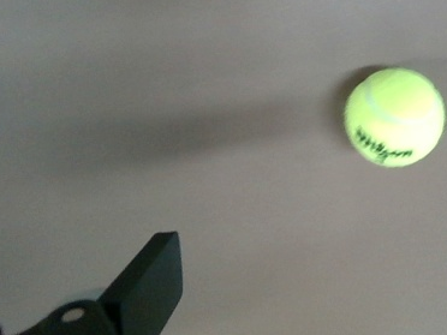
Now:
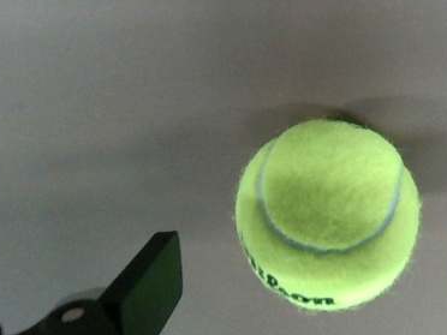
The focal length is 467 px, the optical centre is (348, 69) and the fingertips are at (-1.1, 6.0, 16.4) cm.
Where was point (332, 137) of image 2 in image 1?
[400, 74]
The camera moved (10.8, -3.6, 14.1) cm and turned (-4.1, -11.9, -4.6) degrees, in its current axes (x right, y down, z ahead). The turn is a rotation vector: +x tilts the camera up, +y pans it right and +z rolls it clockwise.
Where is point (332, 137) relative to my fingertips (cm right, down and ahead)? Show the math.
Same point in image 1: (400, 74)
Lens distortion: small
Without the rotation = (400, 74) rotated by (4.1, 11.9, 4.6) degrees = (503, 48)
Disparity in x = 503 − 332 = 171 px
Pixels from centre = 503 − 348 = 155 px
Depth = (focal length × move right − pixels from centre × move ahead) / disparity = (467 × 10.8 − 155 × 14.1) / 171 = (5043.6 − 2185.5) / 171 = 2858.1 / 171 = 16.7 cm
Right of the camera = (x − centre x) × depth / focal length = (332 − 348) × 16.7 / 467 = -0.6 cm
Down from the camera = (y − centre y) × depth / focal length = (137 − 69) × 16.7 / 467 = 2.4 cm
Offset = (right, down, depth) − fingertips = (-0.6, 2.4, 16.7) − (-1.1, 6.0, 16.4) = (0.5, -3.6, 0.3) cm
Between the fingers? no
